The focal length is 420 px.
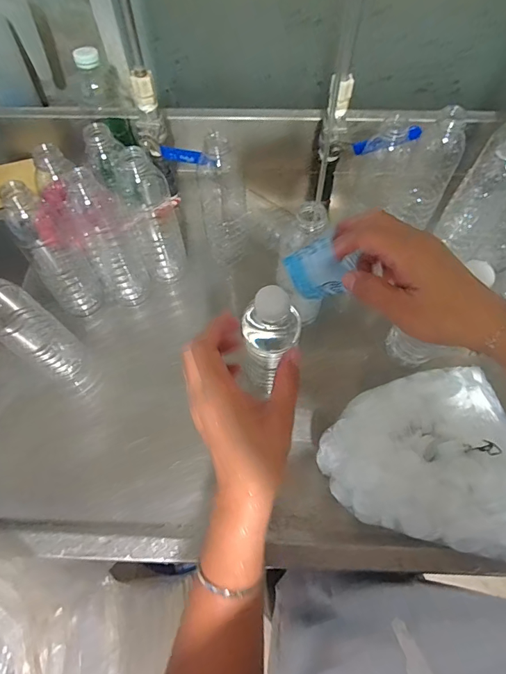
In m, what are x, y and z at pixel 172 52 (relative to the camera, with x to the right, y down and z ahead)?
(-0.126, -0.444, 0.648)

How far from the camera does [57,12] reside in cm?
63.9

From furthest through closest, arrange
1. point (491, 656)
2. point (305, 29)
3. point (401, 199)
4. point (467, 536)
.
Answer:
point (305, 29)
point (401, 199)
point (467, 536)
point (491, 656)

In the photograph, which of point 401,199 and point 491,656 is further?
point 401,199

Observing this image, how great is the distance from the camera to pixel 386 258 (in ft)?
0.97

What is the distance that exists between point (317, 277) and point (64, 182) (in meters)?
0.34

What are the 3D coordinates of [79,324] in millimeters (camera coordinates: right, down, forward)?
(-247, -18, 592)

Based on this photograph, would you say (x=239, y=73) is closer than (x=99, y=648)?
No

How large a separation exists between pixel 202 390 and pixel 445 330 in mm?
175

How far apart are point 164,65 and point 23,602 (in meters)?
0.75

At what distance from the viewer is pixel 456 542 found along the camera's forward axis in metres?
0.43

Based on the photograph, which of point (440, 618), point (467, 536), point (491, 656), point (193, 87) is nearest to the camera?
point (491, 656)

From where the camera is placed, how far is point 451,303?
10.73 inches

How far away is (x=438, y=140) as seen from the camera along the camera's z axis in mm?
499

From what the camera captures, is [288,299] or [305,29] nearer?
[288,299]

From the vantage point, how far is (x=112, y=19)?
1.978 ft

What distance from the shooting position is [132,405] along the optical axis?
0.60 metres

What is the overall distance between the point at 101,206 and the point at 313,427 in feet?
1.21

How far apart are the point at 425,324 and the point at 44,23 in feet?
2.47

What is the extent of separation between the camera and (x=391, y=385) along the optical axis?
1.660 feet

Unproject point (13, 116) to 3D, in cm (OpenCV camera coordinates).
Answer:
(-36.7, -33.9, 63.8)

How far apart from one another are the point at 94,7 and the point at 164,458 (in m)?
0.65

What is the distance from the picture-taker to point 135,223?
22.07 inches
